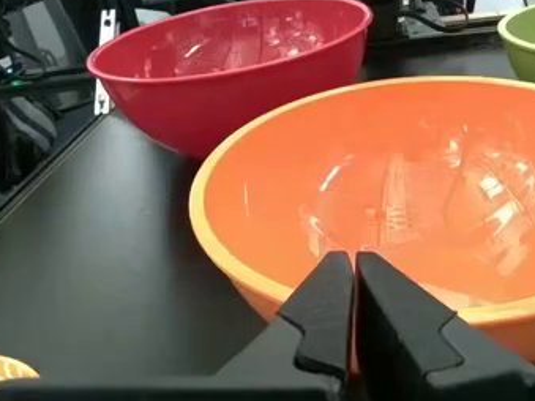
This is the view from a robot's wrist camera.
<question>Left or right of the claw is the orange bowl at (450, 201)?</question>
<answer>right</answer>
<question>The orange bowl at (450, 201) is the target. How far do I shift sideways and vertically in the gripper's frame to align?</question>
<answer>right by 82 millimeters, then down by 58 millimeters</answer>
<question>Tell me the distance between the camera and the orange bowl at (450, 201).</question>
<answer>302 millimeters</answer>
